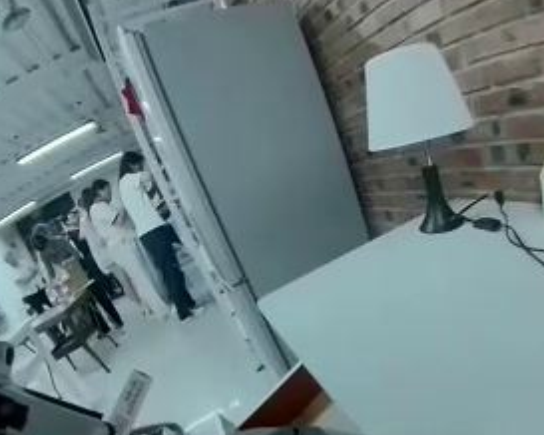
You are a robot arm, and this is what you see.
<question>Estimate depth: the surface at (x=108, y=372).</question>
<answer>It's about 220.2 centimetres away.</answer>
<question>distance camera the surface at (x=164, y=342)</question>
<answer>It's 235.4 centimetres away.</answer>
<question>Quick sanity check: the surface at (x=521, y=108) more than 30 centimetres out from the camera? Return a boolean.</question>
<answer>true</answer>
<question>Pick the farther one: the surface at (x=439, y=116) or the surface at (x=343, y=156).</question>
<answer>I think the surface at (x=343, y=156).</answer>
